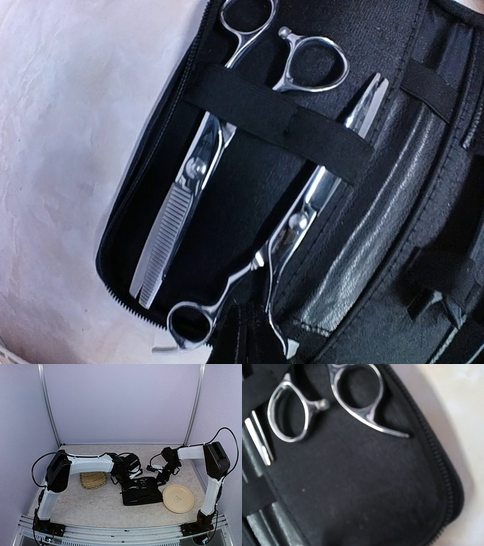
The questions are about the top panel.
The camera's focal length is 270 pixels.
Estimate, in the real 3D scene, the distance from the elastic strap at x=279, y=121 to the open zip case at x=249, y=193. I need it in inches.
1.2 inches
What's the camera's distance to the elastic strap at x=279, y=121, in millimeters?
100 millimeters
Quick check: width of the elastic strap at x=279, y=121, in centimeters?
1.8 centimeters
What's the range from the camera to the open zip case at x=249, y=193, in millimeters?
108 millimeters
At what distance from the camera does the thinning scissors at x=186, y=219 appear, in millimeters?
105 millimeters
